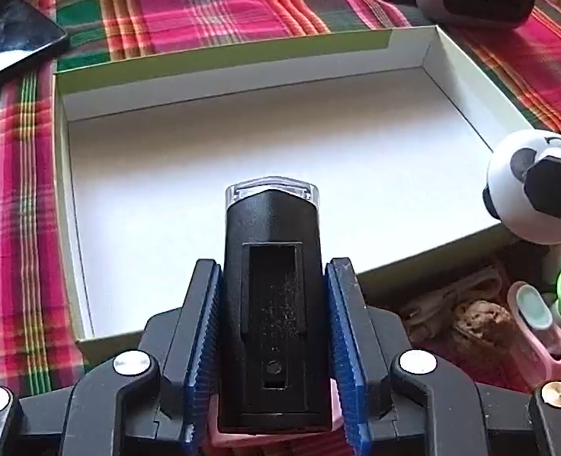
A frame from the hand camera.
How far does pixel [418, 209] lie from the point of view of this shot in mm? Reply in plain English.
Depth: 234 millimeters.
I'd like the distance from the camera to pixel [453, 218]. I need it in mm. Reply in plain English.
Maybe 233 millimeters.
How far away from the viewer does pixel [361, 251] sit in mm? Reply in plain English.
216 millimeters from the camera.
